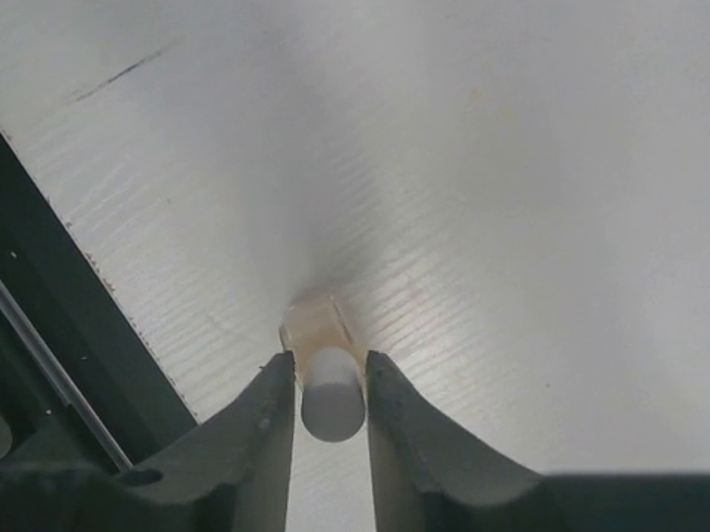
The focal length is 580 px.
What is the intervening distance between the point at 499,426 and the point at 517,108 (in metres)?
0.111

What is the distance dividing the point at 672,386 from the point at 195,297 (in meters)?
0.174

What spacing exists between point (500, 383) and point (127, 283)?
0.444 ft

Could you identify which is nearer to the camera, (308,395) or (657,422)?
(308,395)

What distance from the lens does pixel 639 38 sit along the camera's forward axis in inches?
7.70

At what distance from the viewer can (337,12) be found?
0.189 m

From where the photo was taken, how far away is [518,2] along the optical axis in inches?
7.56

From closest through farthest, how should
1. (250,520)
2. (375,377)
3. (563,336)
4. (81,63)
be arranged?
(250,520) < (375,377) < (81,63) < (563,336)

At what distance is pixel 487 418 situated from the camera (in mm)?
209

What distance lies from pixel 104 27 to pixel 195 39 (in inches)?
1.14

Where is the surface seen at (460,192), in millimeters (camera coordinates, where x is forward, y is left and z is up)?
(198, -35, 24)

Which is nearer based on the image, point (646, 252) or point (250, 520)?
point (250, 520)

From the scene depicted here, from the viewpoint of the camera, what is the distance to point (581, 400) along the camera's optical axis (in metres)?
0.210

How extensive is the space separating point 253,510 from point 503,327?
0.484ft

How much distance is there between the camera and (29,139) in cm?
18.8

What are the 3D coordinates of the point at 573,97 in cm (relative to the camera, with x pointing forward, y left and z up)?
(19.7, -7.2, 5.5)

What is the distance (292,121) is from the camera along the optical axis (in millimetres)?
192

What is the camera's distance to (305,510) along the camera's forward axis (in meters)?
0.209

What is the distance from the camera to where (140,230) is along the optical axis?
0.634 ft

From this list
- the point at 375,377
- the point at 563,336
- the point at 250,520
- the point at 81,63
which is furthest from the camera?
the point at 563,336

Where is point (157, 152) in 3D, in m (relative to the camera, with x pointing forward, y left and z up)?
(0.191, 0.065, 0.037)

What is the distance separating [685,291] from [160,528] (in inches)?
8.32

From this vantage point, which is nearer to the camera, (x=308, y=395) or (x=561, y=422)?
(x=308, y=395)
